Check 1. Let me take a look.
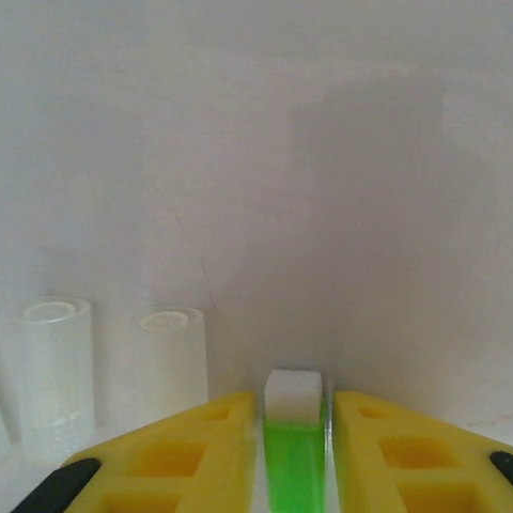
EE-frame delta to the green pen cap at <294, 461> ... Right 0.0cm, then down 0.3cm, then back 1.1cm
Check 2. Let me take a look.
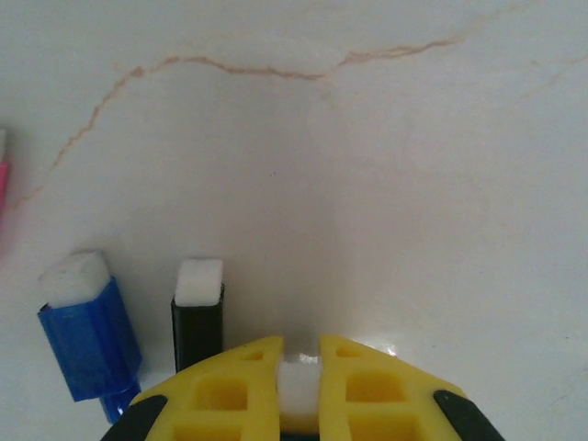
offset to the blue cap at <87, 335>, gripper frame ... Left 4.4cm, then up 1.9cm, then back 1.4cm
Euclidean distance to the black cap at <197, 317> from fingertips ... 3.1cm
